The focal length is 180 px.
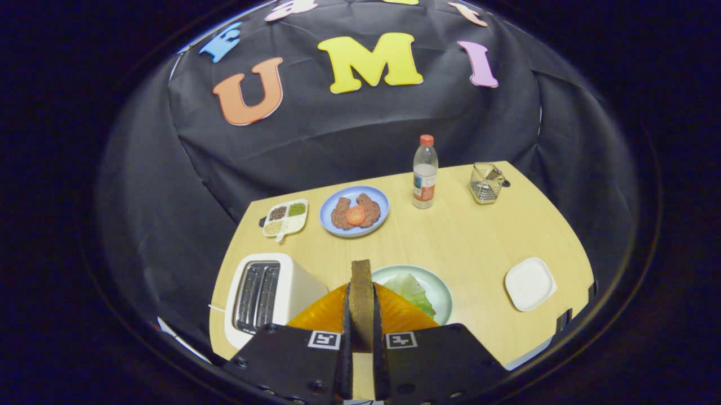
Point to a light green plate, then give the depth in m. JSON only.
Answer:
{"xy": [442, 289], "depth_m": 0.297}

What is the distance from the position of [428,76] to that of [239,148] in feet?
2.791

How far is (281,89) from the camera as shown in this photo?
1.588 feet

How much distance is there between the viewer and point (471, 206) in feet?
1.603

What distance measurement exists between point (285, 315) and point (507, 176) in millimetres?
835

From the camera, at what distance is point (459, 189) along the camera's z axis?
55.4cm

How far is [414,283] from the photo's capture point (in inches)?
12.85

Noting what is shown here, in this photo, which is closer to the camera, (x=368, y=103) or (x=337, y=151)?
(x=368, y=103)

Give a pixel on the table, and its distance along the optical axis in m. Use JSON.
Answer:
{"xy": [479, 235], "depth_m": 0.405}

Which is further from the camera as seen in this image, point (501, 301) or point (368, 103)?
point (368, 103)

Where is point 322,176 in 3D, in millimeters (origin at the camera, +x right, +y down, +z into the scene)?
(-190, -149, 771)

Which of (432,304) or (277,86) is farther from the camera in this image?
(277,86)

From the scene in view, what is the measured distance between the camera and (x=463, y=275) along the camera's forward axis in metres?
0.330

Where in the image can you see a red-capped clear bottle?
(426, 171)

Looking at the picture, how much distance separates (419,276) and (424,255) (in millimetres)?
73

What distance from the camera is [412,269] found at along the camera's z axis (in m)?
0.344

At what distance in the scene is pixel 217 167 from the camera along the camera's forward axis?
0.625 meters

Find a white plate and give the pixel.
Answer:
[529, 283]

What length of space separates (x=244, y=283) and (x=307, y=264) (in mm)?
213

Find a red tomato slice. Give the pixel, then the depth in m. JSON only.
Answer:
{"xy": [355, 215], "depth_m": 0.506}

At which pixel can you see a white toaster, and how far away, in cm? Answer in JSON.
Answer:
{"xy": [270, 298], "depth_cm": 20.0}

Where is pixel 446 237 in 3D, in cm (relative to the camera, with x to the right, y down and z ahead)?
(20.7, 9.1, 42.5)

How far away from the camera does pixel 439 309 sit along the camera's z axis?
10.68 inches
